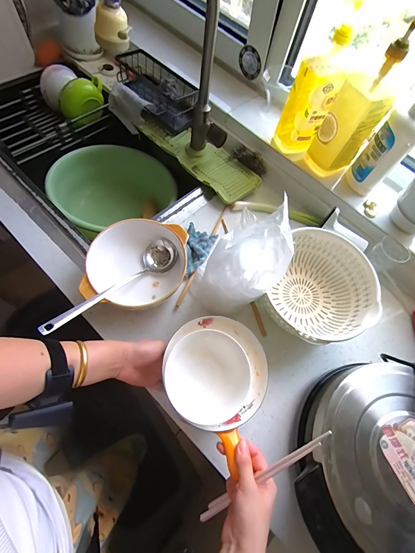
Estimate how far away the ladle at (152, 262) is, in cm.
51.6
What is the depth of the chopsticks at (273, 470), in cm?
39.0
